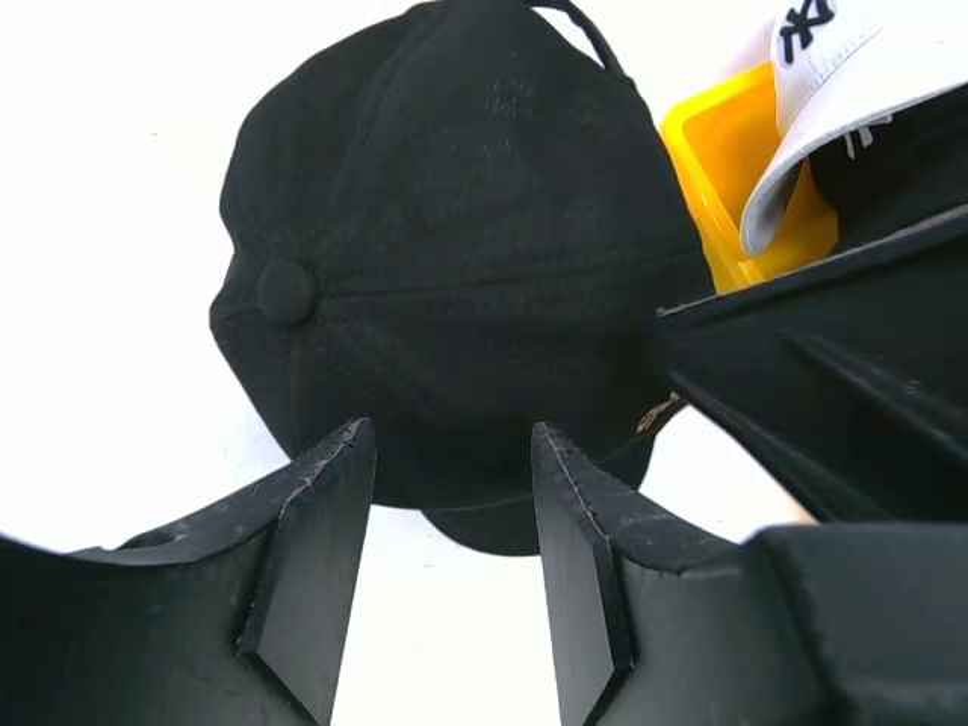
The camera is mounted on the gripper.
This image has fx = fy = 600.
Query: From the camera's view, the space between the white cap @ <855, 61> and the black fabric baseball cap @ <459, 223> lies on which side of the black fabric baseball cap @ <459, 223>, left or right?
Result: right
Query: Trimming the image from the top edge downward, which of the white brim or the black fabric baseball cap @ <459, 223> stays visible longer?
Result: the black fabric baseball cap
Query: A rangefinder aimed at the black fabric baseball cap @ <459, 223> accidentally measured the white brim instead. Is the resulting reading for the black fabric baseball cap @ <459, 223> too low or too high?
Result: too high
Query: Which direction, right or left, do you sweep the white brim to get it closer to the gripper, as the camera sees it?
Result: left
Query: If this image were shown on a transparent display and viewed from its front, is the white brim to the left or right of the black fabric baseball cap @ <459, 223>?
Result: right
